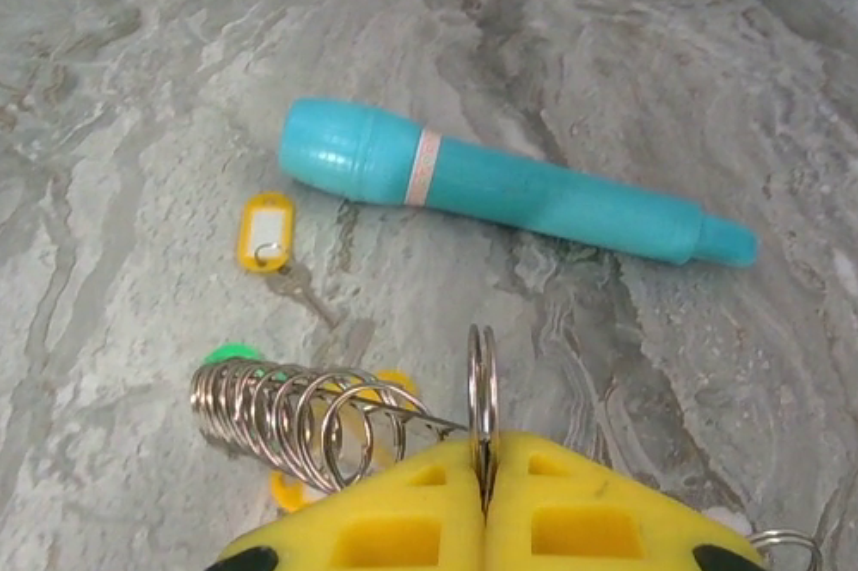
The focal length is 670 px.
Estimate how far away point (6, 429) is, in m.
0.223
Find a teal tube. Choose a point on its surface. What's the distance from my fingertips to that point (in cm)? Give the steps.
Where the fingertips would meet: at (484, 473), depth ≈ 9.3 cm
Teal tube: at (509, 190), depth ≈ 31.1 cm
Ahead = object depth - fingertip depth = 31.1 - 9.3 = 21.8 cm
Right of the fingertips ≈ 1.4 cm
Down from the fingertips ≈ -4.9 cm
Straight-line distance = sqrt(ahead^2 + right^2 + down^2) = sqrt(21.8^2 + 1.4^2 + (-4.9)^2) = 22.4 cm
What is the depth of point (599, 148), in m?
0.396
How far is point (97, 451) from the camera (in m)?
0.224
